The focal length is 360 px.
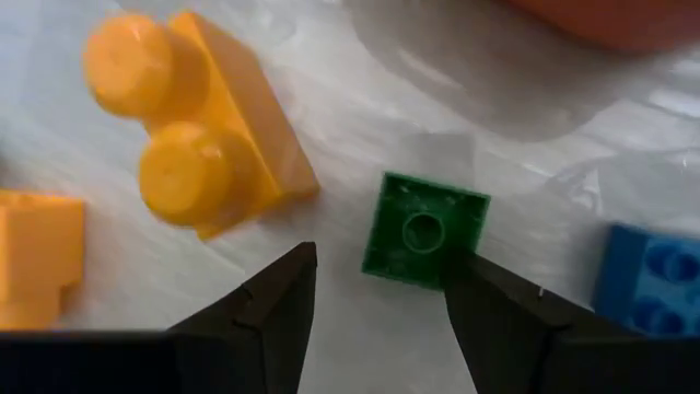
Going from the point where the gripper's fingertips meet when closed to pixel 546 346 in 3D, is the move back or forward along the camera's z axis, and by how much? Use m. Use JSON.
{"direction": "back", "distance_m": 0.046}

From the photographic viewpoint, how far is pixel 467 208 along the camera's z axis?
0.112 metres

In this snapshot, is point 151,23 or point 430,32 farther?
point 430,32

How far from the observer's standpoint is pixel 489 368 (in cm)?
8.4

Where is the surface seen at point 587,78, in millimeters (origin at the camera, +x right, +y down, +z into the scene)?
(81, -41, 120)

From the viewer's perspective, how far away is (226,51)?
0.116 metres

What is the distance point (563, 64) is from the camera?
12.1 centimetres

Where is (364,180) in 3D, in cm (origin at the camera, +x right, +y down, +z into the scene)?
(0.5, -0.7, 13.9)

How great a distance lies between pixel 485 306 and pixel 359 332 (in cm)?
7.4

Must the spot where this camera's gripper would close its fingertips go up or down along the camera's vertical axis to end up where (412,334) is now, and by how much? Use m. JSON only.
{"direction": "down", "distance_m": 0.036}

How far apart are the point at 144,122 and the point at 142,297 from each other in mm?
104

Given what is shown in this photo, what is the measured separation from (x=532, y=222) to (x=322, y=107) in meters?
0.090

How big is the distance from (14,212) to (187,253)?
0.211 feet

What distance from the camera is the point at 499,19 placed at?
0.124 meters

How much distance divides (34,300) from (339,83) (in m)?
0.154

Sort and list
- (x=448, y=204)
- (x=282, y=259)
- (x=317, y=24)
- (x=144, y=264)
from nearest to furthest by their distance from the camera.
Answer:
(x=282, y=259), (x=448, y=204), (x=317, y=24), (x=144, y=264)

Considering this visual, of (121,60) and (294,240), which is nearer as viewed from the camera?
(121,60)

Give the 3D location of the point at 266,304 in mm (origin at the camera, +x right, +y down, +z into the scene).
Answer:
(-16, 20, 65)

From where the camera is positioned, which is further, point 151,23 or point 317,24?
point 317,24

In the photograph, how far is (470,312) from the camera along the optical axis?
93 mm

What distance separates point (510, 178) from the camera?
12.8cm

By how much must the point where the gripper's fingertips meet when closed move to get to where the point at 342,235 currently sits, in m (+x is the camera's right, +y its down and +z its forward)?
(-0.014, -0.003, 0.034)

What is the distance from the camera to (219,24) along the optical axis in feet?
0.479

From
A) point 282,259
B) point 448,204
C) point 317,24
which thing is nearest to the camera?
point 282,259

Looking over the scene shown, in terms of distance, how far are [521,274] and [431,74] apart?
0.266 feet

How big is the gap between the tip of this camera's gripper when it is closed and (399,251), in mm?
8

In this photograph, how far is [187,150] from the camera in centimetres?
8.9
